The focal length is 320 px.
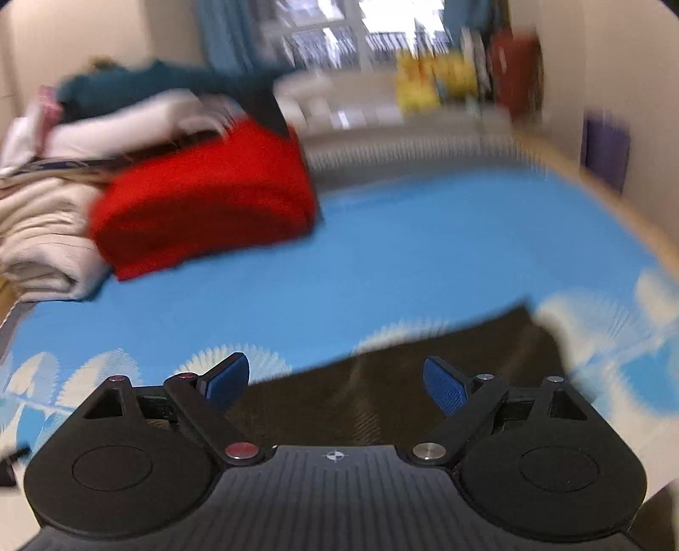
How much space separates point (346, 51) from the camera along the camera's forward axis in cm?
149.0

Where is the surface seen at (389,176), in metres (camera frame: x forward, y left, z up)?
(0.917, -0.160, 0.329)

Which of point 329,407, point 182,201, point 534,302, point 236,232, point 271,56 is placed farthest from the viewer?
point 271,56

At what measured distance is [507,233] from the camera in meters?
0.635

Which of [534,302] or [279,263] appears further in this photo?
[279,263]

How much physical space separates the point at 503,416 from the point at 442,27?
184.7 cm

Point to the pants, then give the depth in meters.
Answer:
(388, 385), 0.414 meters

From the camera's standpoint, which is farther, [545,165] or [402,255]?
[545,165]

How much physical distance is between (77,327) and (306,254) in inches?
24.76

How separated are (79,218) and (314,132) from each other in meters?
0.788

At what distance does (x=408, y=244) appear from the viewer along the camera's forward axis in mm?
656

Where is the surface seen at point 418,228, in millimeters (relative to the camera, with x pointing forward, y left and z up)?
(698, -185, 130)

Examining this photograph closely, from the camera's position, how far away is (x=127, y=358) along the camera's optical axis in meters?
0.513

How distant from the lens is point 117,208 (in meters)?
0.558

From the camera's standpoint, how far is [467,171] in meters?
0.906

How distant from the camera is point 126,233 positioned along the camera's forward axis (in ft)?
1.964

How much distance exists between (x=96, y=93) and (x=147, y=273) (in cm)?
56.3

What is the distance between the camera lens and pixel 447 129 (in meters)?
1.006
